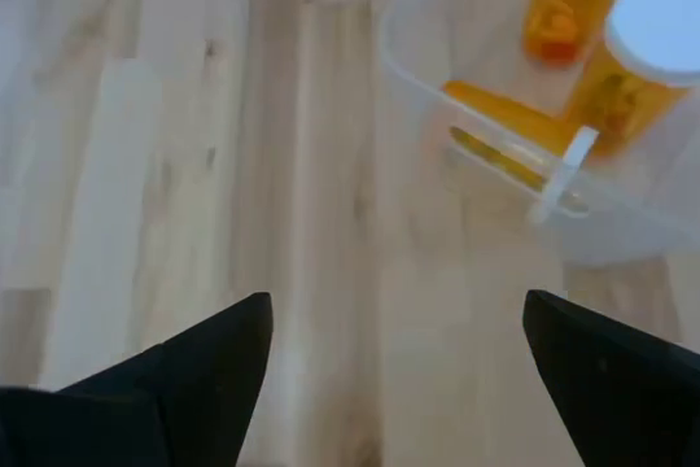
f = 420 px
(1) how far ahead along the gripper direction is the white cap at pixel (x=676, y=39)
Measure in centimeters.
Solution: 7 centimeters
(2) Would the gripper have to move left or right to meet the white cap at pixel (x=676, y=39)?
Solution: right
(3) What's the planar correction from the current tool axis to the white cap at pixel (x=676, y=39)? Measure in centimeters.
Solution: right: 10 centimeters and up: 7 centimeters
